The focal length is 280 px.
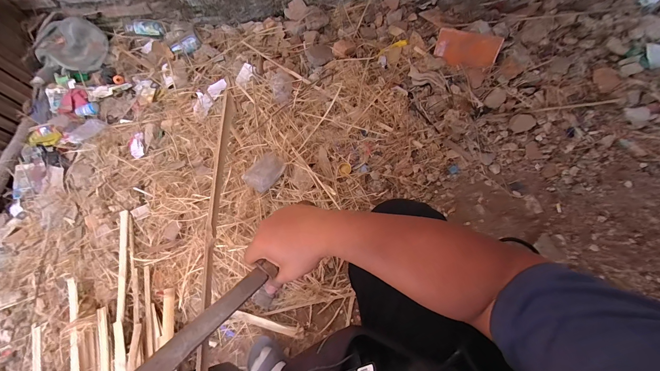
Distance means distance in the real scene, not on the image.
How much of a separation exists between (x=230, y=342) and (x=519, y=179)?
3.165ft

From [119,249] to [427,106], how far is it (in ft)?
3.48

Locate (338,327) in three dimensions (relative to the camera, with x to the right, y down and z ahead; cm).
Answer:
(2.2, 37.6, 74.3)

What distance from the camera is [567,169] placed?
33.78 inches

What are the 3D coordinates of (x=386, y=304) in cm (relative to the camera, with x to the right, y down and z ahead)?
(8.4, 17.6, 41.5)

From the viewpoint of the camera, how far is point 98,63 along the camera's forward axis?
1131 mm

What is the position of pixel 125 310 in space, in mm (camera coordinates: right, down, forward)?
(-573, 349, 787)

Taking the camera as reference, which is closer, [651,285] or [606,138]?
[651,285]

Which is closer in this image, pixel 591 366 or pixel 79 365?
pixel 591 366

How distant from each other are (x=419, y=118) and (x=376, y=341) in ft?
2.38

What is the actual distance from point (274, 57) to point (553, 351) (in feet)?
3.62

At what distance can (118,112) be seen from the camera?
1.05 meters

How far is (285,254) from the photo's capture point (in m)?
0.36

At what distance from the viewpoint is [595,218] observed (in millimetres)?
811

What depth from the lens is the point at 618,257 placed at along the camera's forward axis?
30.11 inches

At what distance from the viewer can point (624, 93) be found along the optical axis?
959 millimetres

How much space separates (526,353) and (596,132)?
1.02m

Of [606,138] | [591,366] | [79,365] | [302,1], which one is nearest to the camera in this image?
[591,366]

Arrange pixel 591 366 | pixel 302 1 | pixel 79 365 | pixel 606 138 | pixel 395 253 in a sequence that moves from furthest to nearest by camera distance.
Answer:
pixel 302 1
pixel 606 138
pixel 79 365
pixel 395 253
pixel 591 366

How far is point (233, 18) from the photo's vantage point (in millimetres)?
1163

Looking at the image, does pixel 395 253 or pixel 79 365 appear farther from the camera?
pixel 79 365

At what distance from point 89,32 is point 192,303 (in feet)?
3.79

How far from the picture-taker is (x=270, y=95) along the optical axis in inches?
38.48
